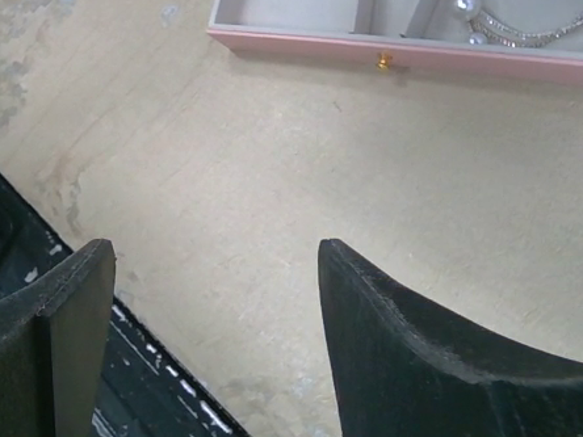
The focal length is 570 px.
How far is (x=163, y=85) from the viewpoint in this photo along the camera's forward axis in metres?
0.388

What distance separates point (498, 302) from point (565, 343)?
0.033 metres

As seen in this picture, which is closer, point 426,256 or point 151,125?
point 426,256

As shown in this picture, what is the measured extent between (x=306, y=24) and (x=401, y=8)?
0.184ft

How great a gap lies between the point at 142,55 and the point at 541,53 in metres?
0.259

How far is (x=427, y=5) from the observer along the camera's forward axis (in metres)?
0.312

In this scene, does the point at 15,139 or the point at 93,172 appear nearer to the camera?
the point at 93,172

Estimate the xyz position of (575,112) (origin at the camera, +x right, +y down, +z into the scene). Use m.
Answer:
(0.136, -0.052, 0.291)

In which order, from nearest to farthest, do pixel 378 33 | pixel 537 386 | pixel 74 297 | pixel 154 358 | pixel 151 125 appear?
pixel 537 386 < pixel 74 297 < pixel 378 33 < pixel 154 358 < pixel 151 125

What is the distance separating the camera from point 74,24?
0.430 metres

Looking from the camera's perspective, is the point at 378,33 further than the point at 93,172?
No

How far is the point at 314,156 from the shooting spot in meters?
0.339

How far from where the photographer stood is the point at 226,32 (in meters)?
0.339

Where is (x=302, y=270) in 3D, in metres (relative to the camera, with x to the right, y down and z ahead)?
(0.005, 0.030, 0.333)

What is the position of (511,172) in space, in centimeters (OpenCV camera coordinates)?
(10.8, -2.3, 29.9)

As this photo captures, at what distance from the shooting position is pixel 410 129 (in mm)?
320

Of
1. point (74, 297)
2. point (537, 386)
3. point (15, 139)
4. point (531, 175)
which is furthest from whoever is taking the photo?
point (15, 139)

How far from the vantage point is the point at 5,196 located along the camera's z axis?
1.402ft

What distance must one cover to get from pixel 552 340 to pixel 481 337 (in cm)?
21.9

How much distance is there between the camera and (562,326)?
282mm

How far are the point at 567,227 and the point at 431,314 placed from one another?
21.7cm

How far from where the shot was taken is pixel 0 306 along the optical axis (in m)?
0.093
